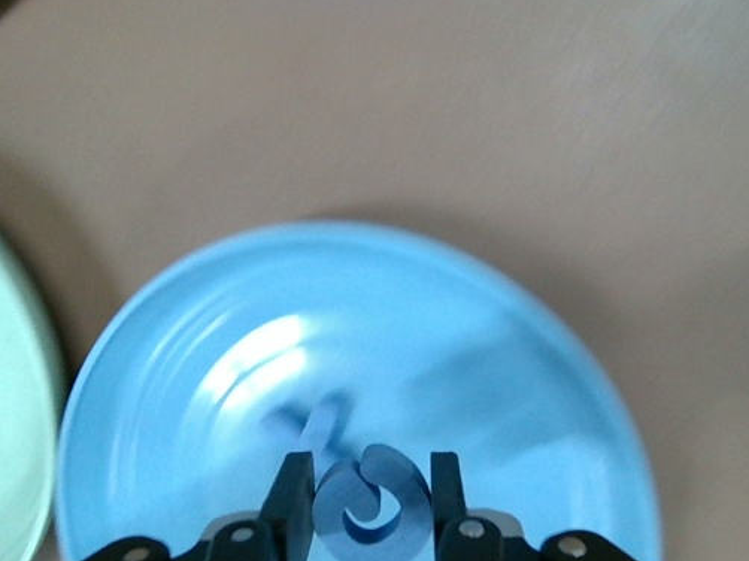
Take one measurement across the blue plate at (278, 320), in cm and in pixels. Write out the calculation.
True size: about 18.3 cm
Edge pixels: (73, 391), (617, 397)
Size in the image = sqrt((617 - 73)^2 + (397 - 391)^2) = 544 px
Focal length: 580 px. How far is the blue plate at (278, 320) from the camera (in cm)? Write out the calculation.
Distance = focal length * true size / size in the image = 580 * 18.3 / 544 = 19.5 cm
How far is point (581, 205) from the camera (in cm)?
19.1
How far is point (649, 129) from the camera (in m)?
0.185
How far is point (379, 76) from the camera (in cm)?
19.8
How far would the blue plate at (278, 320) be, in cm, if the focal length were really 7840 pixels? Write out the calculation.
Distance = focal length * true size / size in the image = 7840 * 18.3 / 544 = 263.7 cm
